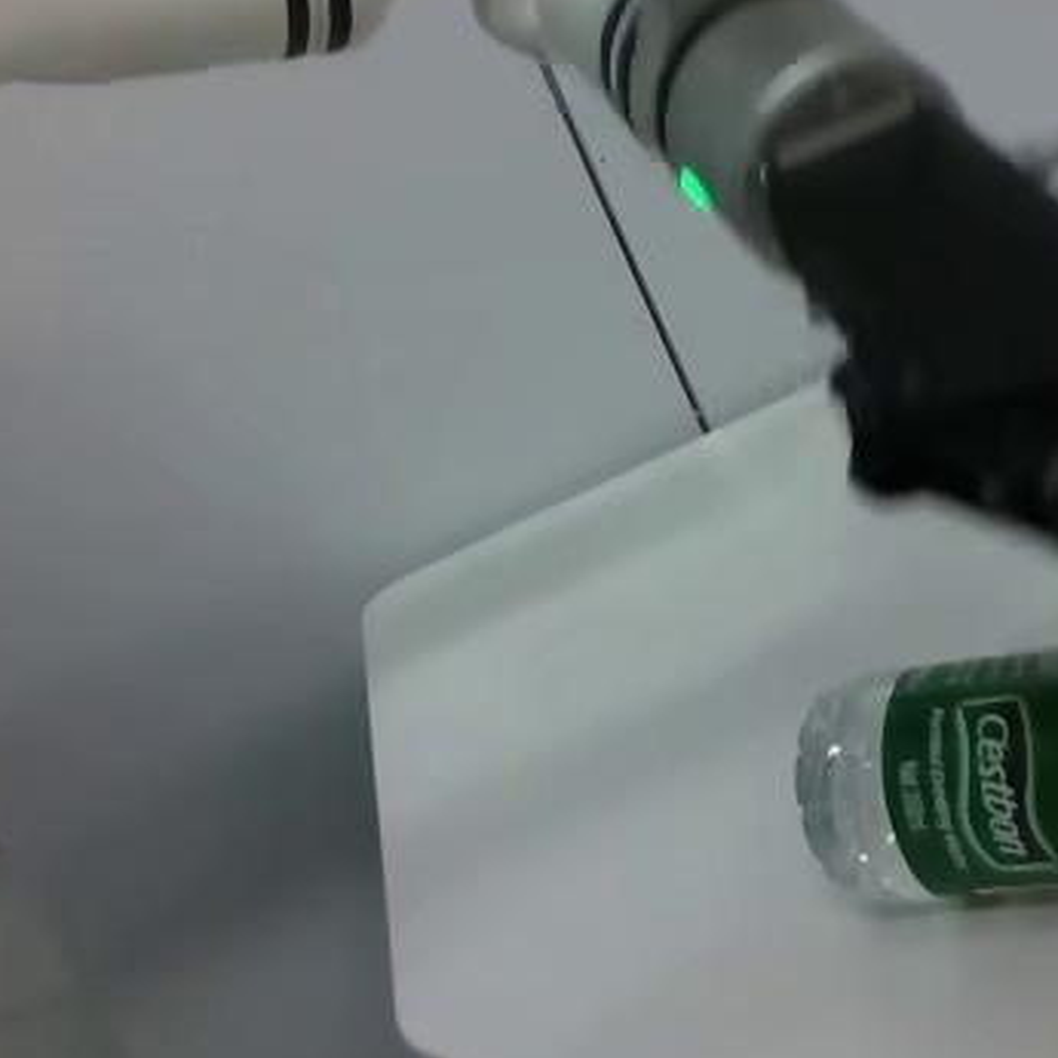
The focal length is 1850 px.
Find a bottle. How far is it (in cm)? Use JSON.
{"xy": [949, 780], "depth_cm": 44.9}
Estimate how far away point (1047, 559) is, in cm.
64.5
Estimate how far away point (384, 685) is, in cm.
78.1
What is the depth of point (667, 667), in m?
0.686
